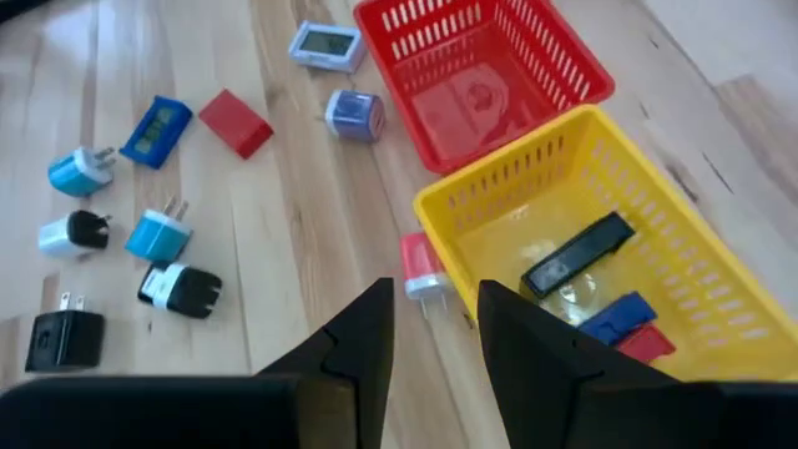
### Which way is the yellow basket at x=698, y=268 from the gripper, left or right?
Right

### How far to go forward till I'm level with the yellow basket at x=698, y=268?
79 mm

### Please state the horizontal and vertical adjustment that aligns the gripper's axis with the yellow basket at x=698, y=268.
Right: 135 mm and down: 32 mm

